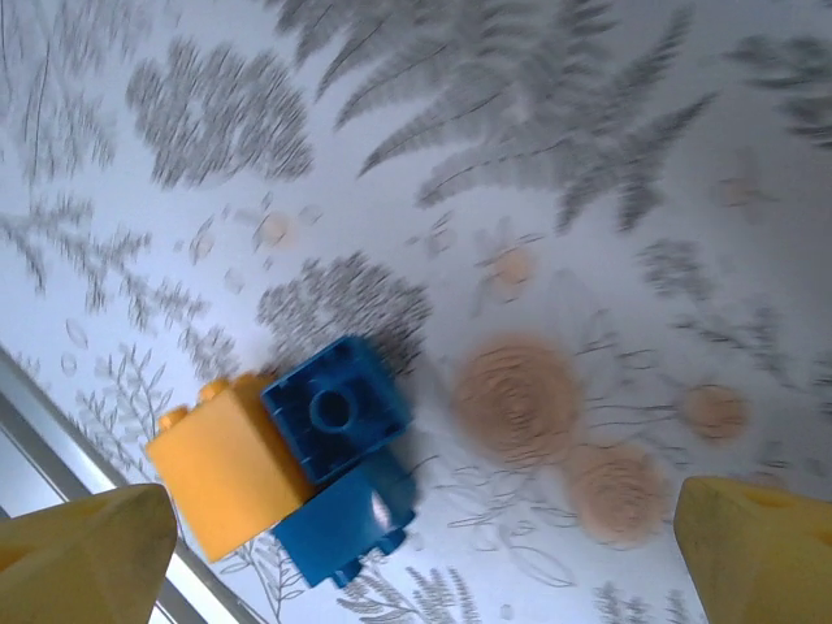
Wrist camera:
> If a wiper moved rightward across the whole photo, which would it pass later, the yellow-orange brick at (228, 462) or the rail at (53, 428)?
The yellow-orange brick
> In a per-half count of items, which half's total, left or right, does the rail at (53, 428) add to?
Left
